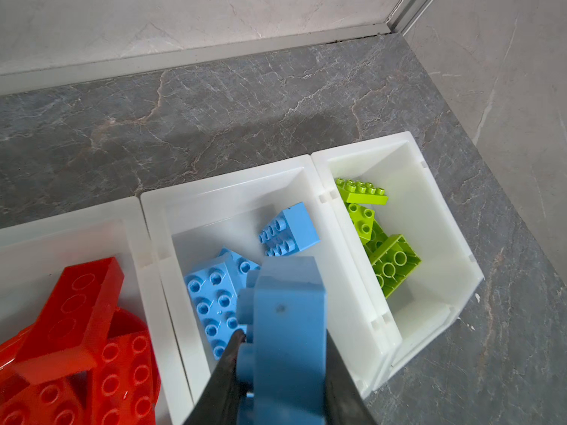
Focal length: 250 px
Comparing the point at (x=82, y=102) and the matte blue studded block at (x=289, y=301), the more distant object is the point at (x=82, y=102).
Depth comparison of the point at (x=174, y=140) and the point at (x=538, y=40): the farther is the point at (x=538, y=40).
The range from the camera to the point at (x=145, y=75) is 25.2 cm.
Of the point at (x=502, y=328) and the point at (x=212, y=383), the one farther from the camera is the point at (x=502, y=328).
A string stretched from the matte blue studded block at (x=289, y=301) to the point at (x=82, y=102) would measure 26.6 cm.
